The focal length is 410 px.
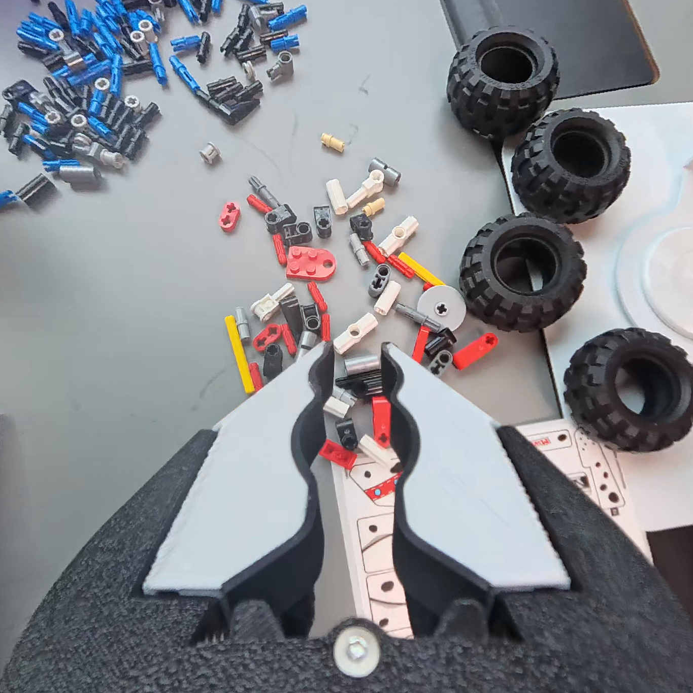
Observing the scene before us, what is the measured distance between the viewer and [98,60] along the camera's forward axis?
24.5 centimetres

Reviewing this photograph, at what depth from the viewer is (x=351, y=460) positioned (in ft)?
0.585

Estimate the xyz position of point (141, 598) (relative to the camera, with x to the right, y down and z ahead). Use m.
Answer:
(-0.030, 0.039, 0.059)

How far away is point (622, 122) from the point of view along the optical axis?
0.791 ft

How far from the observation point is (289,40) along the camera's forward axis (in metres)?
0.249

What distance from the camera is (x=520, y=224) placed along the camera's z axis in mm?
190

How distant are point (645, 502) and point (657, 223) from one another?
144mm

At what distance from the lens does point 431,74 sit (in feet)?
0.826

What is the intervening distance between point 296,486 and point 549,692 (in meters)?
0.050

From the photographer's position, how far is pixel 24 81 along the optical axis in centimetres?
23.3

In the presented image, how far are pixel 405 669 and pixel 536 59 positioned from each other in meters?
0.271

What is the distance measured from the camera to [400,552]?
0.072 meters

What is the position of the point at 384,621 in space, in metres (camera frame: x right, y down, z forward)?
(0.017, 0.119, 0.163)

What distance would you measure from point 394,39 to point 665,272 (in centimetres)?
20.0

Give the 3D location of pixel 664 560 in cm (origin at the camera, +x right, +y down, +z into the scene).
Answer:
(14.7, 10.0, 17.2)

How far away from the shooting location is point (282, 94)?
244 mm

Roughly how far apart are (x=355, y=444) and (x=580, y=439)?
10.7 centimetres
